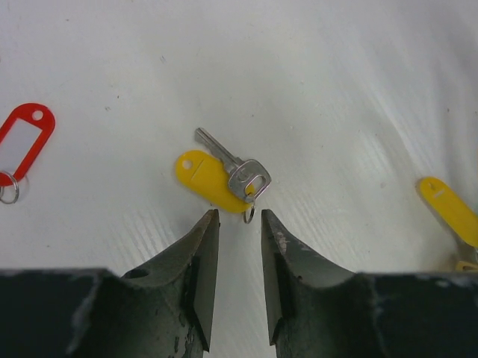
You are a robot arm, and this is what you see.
**Could you check if the yellow-tagged key seen at (224,173) is to the left or right of the red tag seen at (24,142) in this image?**
right

**Would going 40 millimeters forward take the gripper's fingertips beyond the yellow-tagged key seen at (224,173)?**
yes

